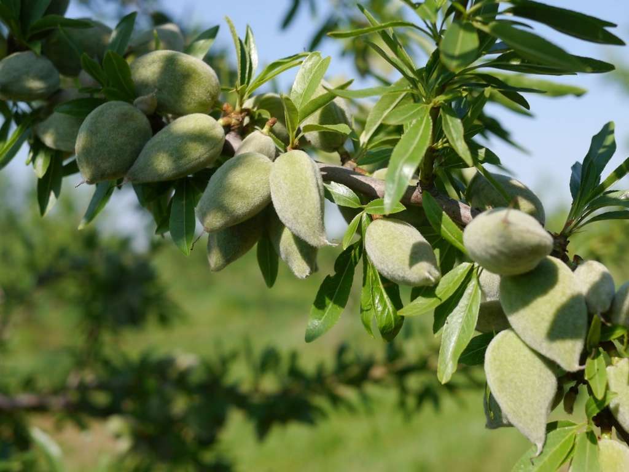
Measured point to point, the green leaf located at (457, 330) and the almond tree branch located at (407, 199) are 5 centimeters apart.
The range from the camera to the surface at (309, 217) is 31 centimeters.
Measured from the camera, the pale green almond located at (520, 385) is 29 centimeters away.
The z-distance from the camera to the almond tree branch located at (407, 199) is 33 centimeters.
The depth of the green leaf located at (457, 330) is 30 centimeters.
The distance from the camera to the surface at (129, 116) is 34 centimeters.
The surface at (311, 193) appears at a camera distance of 31 centimeters.
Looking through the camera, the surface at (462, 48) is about 27 centimeters away.
